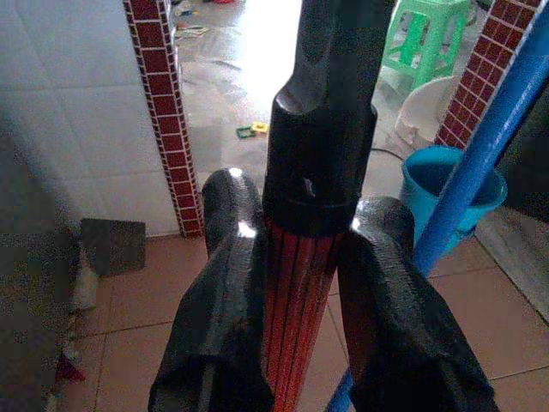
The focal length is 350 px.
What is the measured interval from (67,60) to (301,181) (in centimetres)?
75.1

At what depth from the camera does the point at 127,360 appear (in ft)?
2.559

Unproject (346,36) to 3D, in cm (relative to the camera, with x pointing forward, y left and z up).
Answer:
(6.0, -1.2, 2.9)

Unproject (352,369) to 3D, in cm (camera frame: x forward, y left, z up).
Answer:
(7.3, -1.6, -3.5)

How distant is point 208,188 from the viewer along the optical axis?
0.387 ft

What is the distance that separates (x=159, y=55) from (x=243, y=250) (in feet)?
2.290

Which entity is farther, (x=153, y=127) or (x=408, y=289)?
(x=153, y=127)

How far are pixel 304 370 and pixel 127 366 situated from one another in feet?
2.599

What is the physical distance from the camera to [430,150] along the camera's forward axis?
979 millimetres

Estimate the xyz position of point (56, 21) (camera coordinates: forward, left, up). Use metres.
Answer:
(0.608, 0.383, 0.317)

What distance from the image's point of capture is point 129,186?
2.805 ft

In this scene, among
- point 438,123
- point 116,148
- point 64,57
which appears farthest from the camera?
point 438,123

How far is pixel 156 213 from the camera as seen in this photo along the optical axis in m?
0.929

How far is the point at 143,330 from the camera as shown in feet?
2.705

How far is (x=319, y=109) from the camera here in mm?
65

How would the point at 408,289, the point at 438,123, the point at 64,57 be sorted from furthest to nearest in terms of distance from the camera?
the point at 438,123 → the point at 64,57 → the point at 408,289

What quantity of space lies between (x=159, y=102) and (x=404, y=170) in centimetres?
62.3

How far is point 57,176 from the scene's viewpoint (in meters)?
0.822

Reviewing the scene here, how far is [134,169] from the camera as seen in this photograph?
828mm

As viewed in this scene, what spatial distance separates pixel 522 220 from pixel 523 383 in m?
0.550

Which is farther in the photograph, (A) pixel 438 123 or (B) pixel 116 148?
(A) pixel 438 123

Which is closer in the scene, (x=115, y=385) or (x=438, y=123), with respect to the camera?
(x=115, y=385)

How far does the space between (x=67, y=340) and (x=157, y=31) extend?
2.324ft
